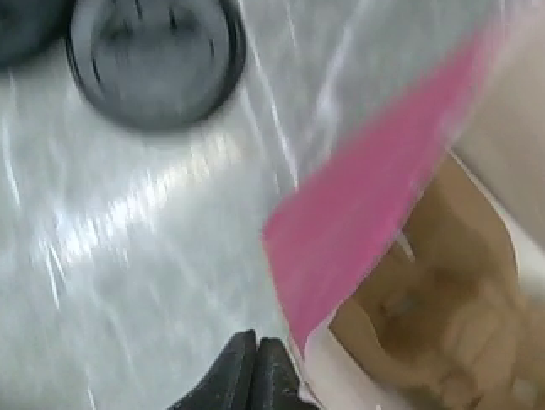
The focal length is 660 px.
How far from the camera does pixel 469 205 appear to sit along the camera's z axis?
0.319 metres

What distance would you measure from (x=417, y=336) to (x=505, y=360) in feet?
0.153

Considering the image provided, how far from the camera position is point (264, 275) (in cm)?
35.3

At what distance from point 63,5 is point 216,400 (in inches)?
10.92

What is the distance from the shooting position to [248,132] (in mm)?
350

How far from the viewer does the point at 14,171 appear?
353mm

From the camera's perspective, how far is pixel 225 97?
343 millimetres

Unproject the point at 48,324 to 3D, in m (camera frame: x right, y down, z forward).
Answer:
(-0.122, 0.065, 0.355)

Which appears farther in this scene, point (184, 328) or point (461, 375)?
point (184, 328)

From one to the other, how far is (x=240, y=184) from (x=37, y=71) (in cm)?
11.9

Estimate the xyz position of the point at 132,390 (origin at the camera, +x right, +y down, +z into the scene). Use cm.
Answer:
(-7.7, 10.2, 35.6)

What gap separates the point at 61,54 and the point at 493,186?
0.761 feet

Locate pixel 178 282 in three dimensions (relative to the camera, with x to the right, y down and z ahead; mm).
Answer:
(-51, 42, 354)

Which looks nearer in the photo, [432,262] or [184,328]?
[432,262]

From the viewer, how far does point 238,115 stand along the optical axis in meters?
0.350

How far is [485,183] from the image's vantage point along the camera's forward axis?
13.36 inches

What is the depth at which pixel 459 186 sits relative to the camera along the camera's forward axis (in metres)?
0.322

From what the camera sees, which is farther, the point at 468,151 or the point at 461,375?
the point at 468,151

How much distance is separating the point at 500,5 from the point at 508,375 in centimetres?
18.7

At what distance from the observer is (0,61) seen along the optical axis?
0.327 metres
